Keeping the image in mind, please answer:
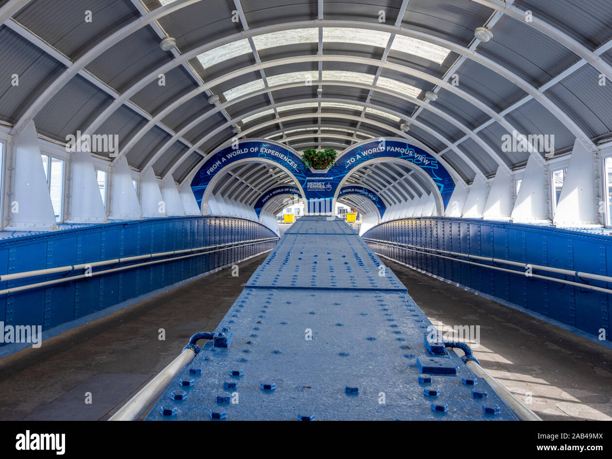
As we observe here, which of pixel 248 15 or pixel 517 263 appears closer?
pixel 517 263

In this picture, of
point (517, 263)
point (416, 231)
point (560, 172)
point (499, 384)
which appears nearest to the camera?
point (499, 384)

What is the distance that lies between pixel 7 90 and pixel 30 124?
98 centimetres

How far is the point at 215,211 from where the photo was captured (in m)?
26.0

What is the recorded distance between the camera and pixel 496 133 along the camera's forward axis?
1570 cm

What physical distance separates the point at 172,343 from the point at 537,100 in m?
12.7

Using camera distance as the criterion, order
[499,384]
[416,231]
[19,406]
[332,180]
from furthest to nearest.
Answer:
[332,180] > [416,231] > [19,406] > [499,384]

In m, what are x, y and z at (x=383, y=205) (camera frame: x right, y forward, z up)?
(8.78, 41.37, 2.74)

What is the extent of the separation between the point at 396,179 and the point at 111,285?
26.7 metres

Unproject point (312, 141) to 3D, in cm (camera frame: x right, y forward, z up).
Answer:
(59, 3125, 751)

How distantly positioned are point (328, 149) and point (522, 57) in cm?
1285

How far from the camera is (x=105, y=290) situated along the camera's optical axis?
27.7 ft

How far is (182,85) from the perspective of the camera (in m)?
14.6

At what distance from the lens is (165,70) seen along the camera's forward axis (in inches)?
482

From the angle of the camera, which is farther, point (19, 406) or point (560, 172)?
point (560, 172)

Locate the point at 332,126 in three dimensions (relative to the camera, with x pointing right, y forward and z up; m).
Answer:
(1.83, 25.26, 7.15)

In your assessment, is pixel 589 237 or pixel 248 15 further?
pixel 248 15

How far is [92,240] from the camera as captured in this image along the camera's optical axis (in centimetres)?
780

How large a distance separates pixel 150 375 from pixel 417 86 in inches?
619

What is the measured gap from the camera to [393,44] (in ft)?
46.8

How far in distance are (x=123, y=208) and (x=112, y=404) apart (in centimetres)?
1250

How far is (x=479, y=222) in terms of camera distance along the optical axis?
35.7ft

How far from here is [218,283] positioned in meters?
13.5
